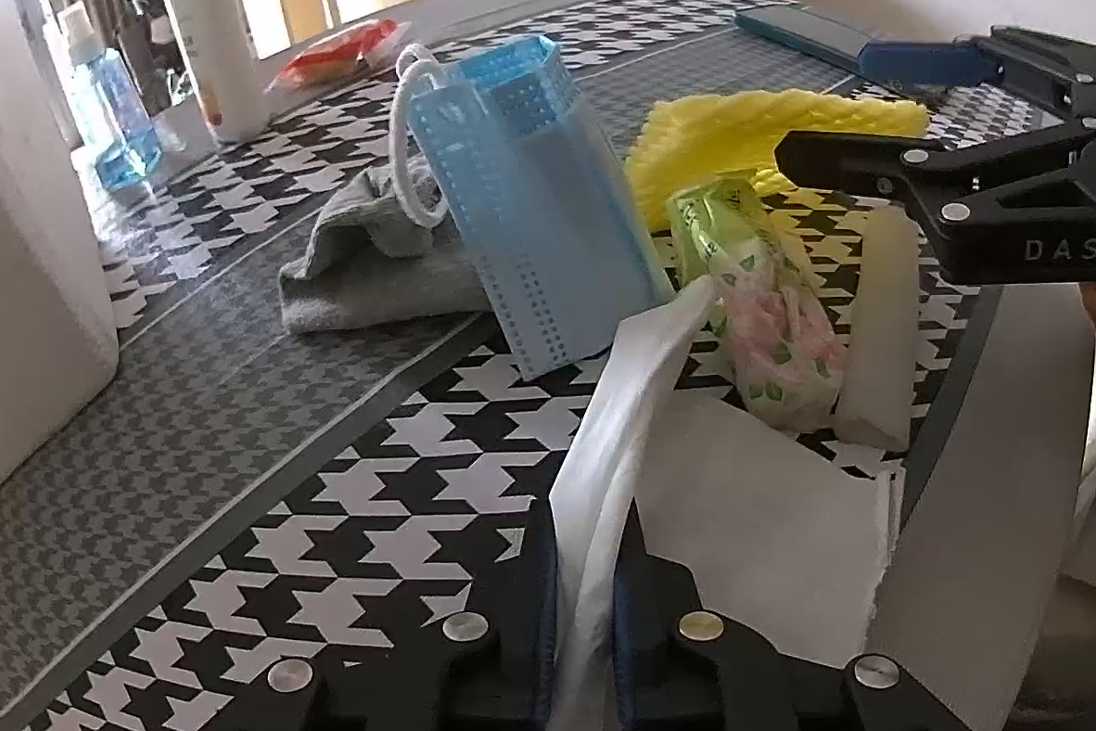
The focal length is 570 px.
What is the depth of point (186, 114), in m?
0.327
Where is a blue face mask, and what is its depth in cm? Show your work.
Location: (530, 181)
Edge pixels: (456, 225), (609, 142)
Apparent size = √((609 − 456)² + (225 − 142)²) = 174 px
Physical size ≈ 3.9 cm
Depth = focal length × physical size / apparent size = 570 × 3.9 / 174 = 12.8 cm
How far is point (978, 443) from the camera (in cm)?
14.1
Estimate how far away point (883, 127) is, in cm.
14.8
